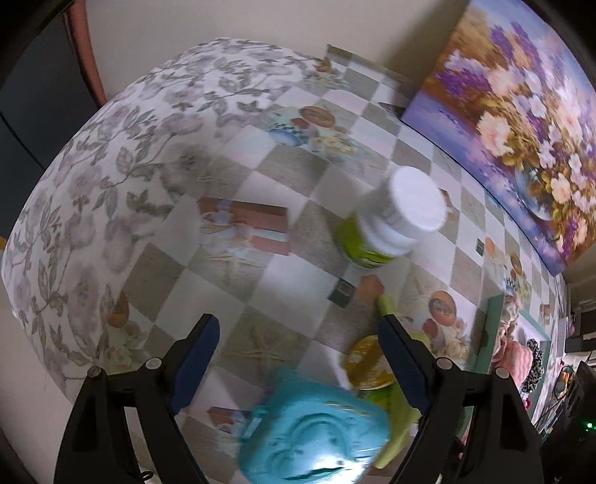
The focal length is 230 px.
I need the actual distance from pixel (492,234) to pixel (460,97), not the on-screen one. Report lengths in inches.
9.2 in
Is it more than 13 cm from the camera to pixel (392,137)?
Yep
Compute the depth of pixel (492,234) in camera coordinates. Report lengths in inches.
11.0 in
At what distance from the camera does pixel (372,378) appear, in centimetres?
15.9 cm
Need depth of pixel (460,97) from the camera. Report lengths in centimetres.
22.5 cm
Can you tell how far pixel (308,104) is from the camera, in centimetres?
28.3 cm
